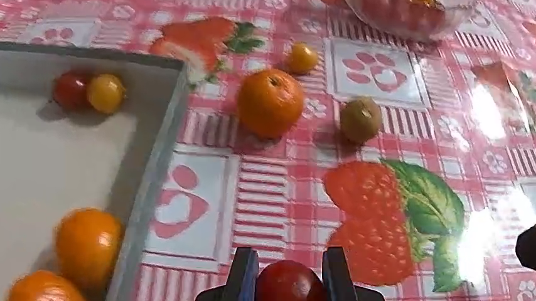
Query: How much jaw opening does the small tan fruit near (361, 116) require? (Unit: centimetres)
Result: 2.6 cm
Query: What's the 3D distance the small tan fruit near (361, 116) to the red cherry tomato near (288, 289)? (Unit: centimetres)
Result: 13.3 cm
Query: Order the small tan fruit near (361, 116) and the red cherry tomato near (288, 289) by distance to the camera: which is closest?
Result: The red cherry tomato
